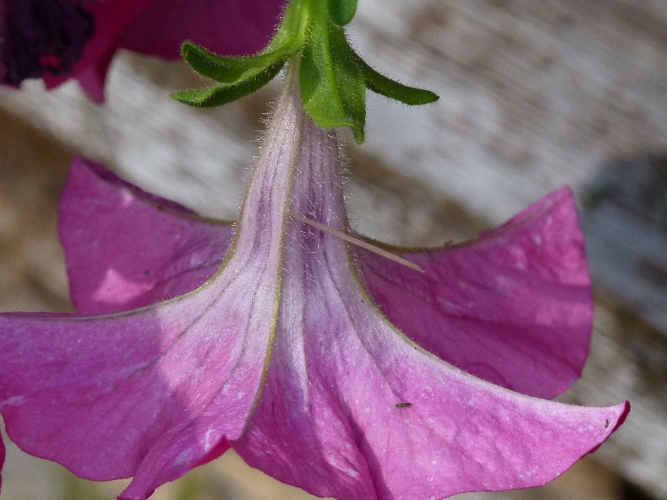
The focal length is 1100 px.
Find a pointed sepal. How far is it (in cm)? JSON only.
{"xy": [229, 88], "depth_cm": 10.5}
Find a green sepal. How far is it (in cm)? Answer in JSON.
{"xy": [332, 80], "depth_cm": 10.4}
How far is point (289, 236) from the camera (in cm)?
11.5
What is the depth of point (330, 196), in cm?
11.6
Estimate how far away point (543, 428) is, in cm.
10.4
